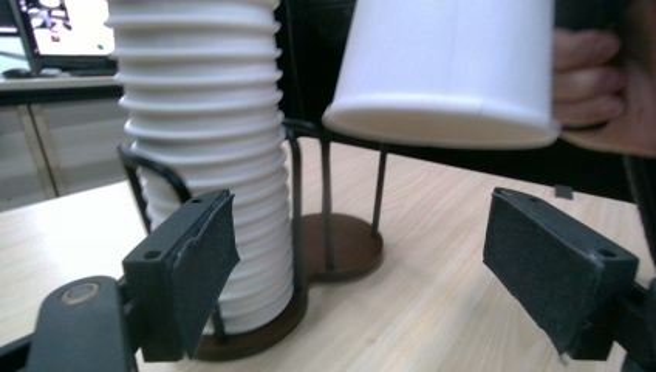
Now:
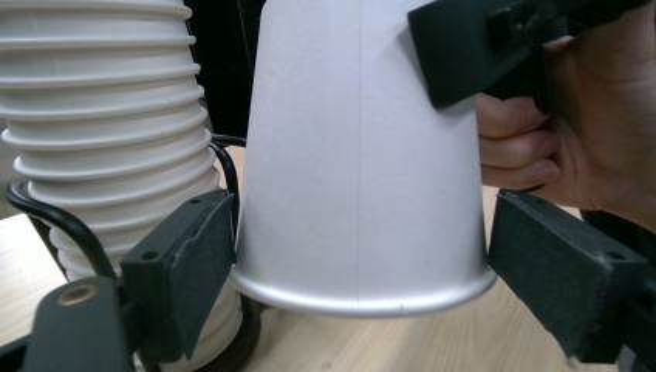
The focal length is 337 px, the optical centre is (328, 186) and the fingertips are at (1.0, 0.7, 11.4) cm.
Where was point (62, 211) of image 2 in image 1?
[164, 167]
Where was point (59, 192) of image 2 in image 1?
[161, 151]
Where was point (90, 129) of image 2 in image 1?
[193, 97]
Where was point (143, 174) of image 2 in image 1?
[230, 140]
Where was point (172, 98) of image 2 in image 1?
[259, 75]
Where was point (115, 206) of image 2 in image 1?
[206, 167]
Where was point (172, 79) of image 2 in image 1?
[260, 59]
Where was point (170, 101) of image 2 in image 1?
[258, 78]
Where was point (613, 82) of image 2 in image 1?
out of view
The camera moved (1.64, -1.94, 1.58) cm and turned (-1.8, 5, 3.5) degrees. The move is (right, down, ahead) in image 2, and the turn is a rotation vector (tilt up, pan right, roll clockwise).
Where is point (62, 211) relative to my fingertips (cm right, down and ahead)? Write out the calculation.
In image 1: (164, 167)
Lens distortion: small
Corrected for the turn = (164, 167) rotated by (1.8, -5, -3.5) degrees = (124, 167)
Shift in x = 124 - 62 = 62 px
Pixels from centre = 124 - 328 = -204 px
Depth = (focal length * move right - pixels from centre * move ahead) / shift = (337 * 1.64 - (-204) * 1.58) / 62 = (552.68 - (-322.32)) / 62 = 875 / 62 = 14.1 cm
Right of the camera: about -11.3 cm
Down from the camera: about 1.1 cm
From the fingertips = (right, down, depth) - fingertips = (-11.3, 1.1, 14.1) - (1.0, 0.7, 11.4) = (-12.3, 0.4, 2.7) cm
Between the fingers? no
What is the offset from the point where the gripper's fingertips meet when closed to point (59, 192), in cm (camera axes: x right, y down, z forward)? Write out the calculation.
In image 1: (161, 151)
Lens distortion: small
Corrected for the turn = (161, 151) rotated by (1.8, -5, -3.5) degrees = (120, 150)
Shift in x = 120 - 59 = 61 px
Pixels from centre = 120 - 328 = -208 px
Depth = (focal length * move right - pixels from centre * move ahead) / shift = (337 * 1.64 - (-208) * 1.58) / 61 = (552.68 - (-328.64)) / 61 = 881.32 / 61 = 14.4 cm
Right of the camera = (x - centre x) * depth / focal length = (59 - 328) * 14.4 / 337 = -11.5 cm
Down from the camera = (y - centre y) * depth / focal length = (192 - 186) * 14.4 / 337 = 0.3 cm
From the fingertips = (right, down, depth) - fingertips = (-11.5, 0.3, 14.4) - (1.0, 0.7, 11.4) = (-12.5, -0.4, 3.0) cm
Between the fingers? no
